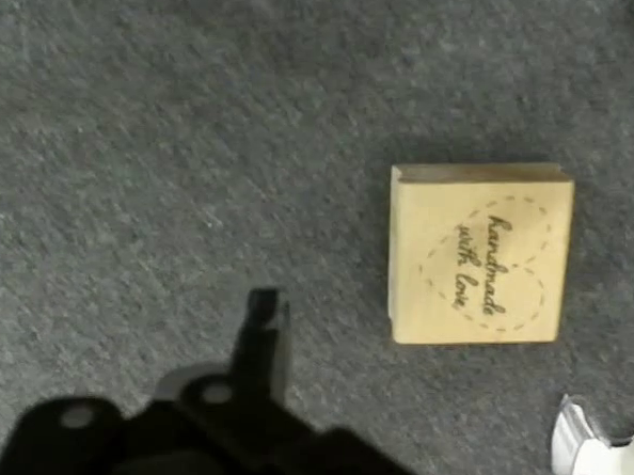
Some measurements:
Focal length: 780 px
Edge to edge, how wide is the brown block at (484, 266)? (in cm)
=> ~5.2 cm.
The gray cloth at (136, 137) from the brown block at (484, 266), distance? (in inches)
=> ~4.4 in.
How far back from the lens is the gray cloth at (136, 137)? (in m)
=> ~0.237 m.
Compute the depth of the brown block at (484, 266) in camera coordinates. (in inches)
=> ~9.0 in.
